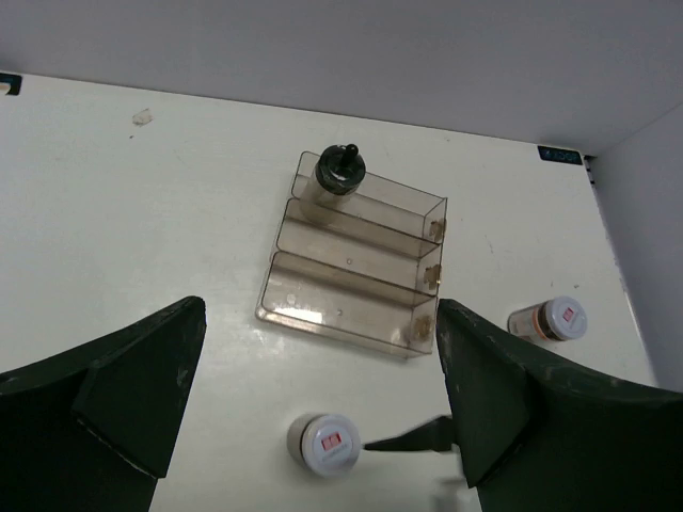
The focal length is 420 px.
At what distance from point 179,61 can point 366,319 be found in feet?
1.444

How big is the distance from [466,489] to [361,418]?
17.4 centimetres

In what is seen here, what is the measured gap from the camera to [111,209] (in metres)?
0.542

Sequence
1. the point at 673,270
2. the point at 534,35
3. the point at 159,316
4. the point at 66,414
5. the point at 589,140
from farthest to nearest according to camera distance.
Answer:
the point at 589,140 > the point at 673,270 > the point at 534,35 > the point at 159,316 > the point at 66,414

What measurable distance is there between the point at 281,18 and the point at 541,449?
0.566 m

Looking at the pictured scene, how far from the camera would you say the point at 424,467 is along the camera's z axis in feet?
1.803

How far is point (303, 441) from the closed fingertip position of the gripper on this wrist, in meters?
0.332

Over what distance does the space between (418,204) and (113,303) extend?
0.468 m

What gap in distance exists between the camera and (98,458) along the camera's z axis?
0.084 meters

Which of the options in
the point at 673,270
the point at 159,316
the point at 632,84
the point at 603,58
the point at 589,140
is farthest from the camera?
the point at 589,140

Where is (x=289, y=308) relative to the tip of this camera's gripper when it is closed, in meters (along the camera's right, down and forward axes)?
(-0.054, 0.049, 0.418)

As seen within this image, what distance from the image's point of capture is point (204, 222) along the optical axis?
0.573 metres

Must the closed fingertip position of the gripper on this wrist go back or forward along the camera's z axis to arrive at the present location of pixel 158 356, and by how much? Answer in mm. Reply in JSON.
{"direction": "back", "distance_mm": 38}

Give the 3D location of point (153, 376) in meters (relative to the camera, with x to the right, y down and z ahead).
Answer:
(-0.047, 0.030, 0.109)

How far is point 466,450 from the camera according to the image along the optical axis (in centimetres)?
11.4

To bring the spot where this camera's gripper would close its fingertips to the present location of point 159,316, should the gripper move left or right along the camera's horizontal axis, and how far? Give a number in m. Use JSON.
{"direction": "left", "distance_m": 0.045}

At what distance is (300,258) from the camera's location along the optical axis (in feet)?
1.951

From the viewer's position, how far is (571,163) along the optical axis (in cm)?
83.5

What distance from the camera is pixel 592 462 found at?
0.197 feet

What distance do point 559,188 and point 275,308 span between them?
601 millimetres

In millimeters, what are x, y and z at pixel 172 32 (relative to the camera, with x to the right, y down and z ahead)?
(-204, -288, 525)

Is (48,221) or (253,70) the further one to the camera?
(253,70)

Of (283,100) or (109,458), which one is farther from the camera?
(283,100)

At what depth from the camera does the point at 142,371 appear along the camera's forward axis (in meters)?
0.103

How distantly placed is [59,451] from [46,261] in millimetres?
521

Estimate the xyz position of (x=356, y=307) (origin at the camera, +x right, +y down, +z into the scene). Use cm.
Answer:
(3.3, 6.8, 59.7)
